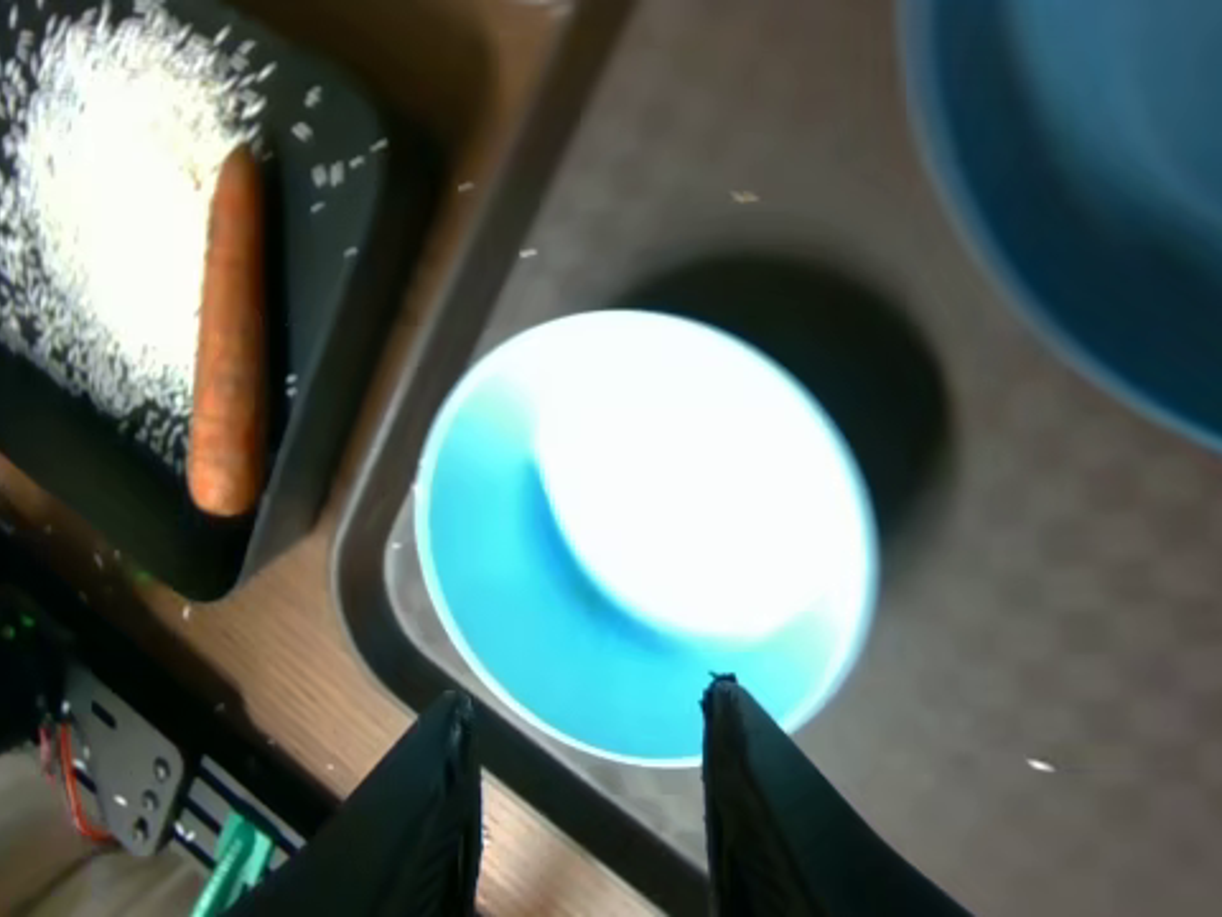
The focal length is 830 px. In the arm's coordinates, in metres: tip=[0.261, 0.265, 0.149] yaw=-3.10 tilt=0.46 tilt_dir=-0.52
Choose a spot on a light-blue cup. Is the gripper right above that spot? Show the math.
Light-blue cup: pixel (622, 584)
Where the gripper would land: (786, 483)
Error right in the image ≈ -0.050 m
Error up in the image ≈ -0.038 m
Image right, in the arm's axes = (cos(yaw), sin(yaw)) = (cos(-3.10), sin(-3.10)) = (-0.999, -0.042)
Image up, in the arm's axes = (-sin(yaw), cos(yaw)) = (0.042, -0.999)
Move = error right × image right + error up × image up = -0.050 × (-0.999, -0.042) + (-0.038) × (0.042, -0.999) = (0.048, 0.040) m
New position = tip + move = (0.261, 0.265) + (0.048, 0.040) = (0.309, 0.305) m
Length of the move = √(0.048² + 0.040²) = 0.062 m
Lined up (within 0.02 m)? 0.062 ≥ 0.02, so no
